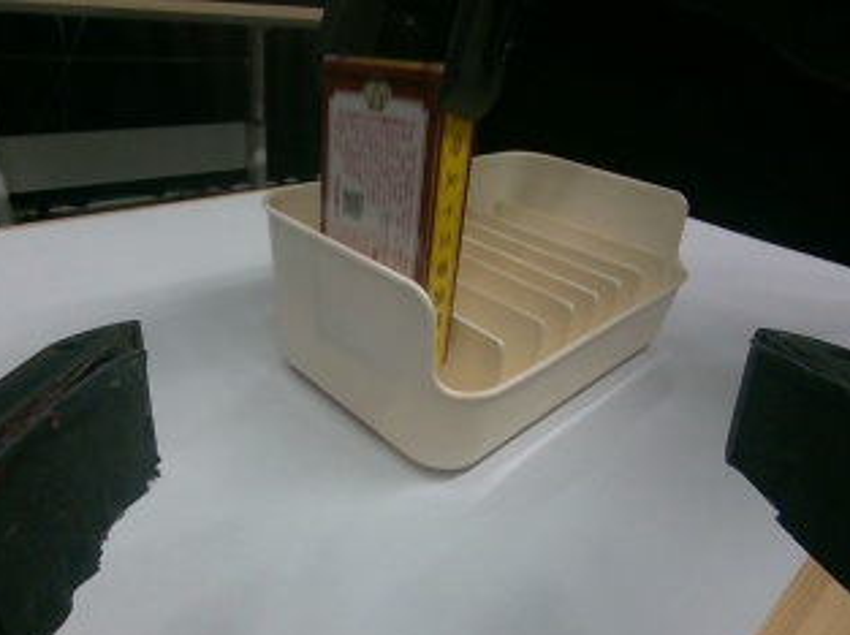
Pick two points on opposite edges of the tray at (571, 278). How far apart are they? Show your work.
Actual size ≈ 23.3 cm
Edge pixels: (280, 342), (685, 277)
Size in pixels = √((685 - 280)² + (342 - 277)²) = 410 px
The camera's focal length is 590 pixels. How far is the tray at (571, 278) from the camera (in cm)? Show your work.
Distance from the camera = focal length × actual size / size in pixels = 590 × 23.3 / 410 = 33.5 cm
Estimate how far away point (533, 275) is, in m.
0.309
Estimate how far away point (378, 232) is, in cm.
24.0
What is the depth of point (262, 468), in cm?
25.8
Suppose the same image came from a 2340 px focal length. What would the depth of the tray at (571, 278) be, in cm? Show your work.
Distance from the camera = focal length × actual size / size in pixels = 2340 × 23.3 / 410 = 133.0 cm
